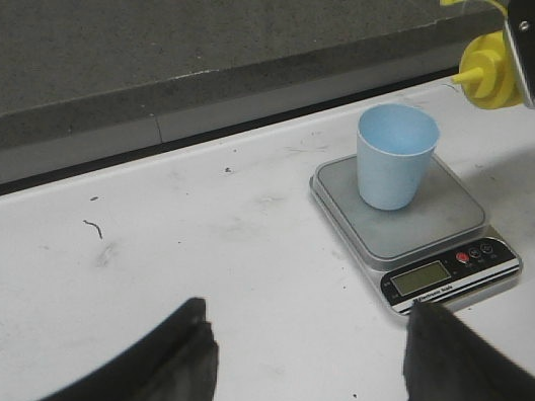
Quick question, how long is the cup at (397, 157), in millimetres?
101 mm
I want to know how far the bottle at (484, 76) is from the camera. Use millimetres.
401 mm
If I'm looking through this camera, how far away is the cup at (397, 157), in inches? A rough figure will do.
17 in
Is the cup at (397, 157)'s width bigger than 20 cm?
no
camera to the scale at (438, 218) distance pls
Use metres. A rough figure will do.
0.49 m
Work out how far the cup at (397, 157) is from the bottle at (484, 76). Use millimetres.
93 mm
